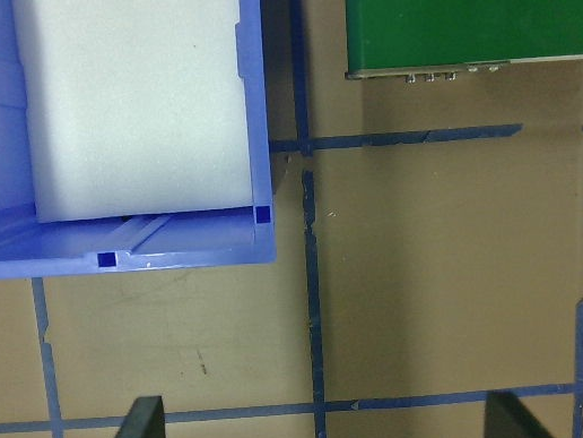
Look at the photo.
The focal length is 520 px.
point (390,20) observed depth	14.2 in
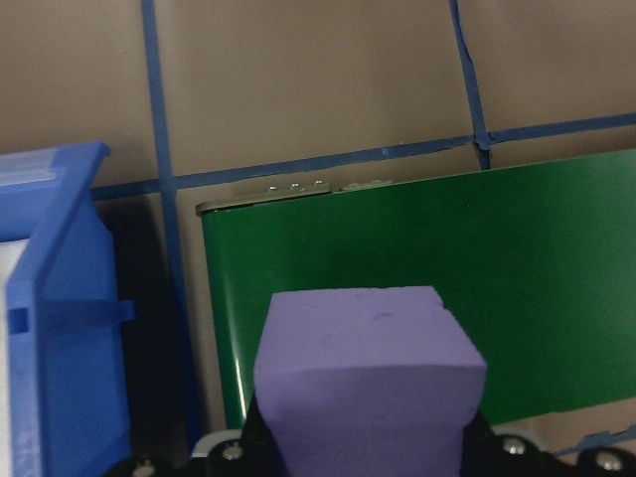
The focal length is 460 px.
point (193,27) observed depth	14.0 in
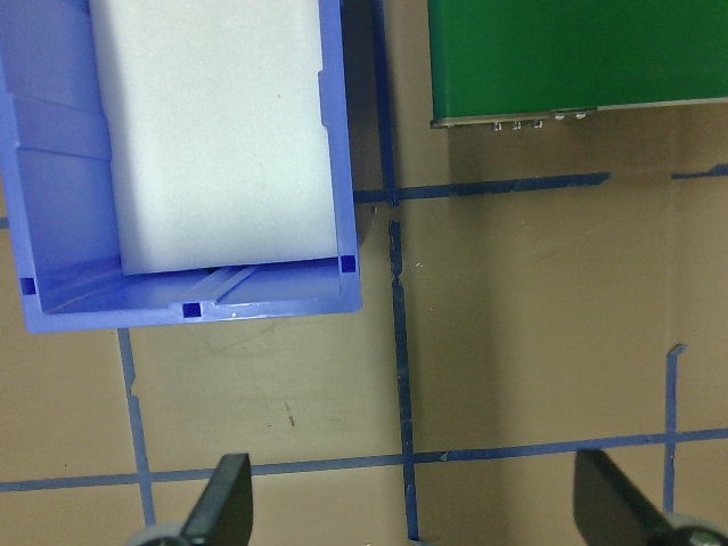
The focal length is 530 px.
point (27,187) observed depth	12.4 in
